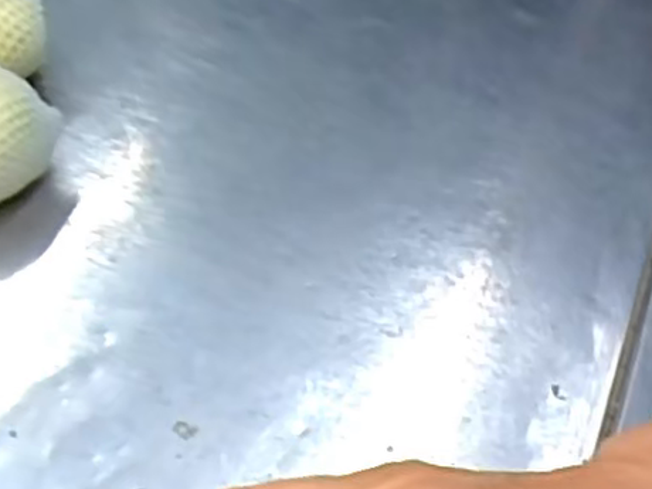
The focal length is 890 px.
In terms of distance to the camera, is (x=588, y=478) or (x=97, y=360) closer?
(x=588, y=478)

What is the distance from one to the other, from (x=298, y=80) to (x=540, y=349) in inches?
10.68

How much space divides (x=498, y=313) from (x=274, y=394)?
0.486 ft

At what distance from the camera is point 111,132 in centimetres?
60.8

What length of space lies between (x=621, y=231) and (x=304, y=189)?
0.21 metres

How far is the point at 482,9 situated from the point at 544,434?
0.39 meters

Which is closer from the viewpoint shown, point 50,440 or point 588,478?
point 588,478

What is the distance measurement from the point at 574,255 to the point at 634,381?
4.22 inches

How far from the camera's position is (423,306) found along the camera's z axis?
21.37 inches

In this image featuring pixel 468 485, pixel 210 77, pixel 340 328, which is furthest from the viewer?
pixel 210 77

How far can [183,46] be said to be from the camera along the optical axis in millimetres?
676

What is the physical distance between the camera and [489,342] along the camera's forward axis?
53.5 cm

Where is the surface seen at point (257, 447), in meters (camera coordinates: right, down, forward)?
(-0.037, 0.109, 0.480)

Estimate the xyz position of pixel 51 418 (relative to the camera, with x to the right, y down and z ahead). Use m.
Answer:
(-0.149, 0.094, 0.478)

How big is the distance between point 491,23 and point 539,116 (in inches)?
4.50

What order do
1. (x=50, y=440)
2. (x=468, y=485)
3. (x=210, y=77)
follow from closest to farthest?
1. (x=468, y=485)
2. (x=50, y=440)
3. (x=210, y=77)

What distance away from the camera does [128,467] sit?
1.524 feet

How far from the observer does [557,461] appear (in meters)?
0.49

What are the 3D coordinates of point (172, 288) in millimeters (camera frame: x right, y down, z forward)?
(-94, 27, 538)

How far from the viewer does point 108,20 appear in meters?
0.68

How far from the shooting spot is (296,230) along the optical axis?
57.4 cm

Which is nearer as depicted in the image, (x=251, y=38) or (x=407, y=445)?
(x=407, y=445)

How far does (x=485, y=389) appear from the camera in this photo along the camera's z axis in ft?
1.69
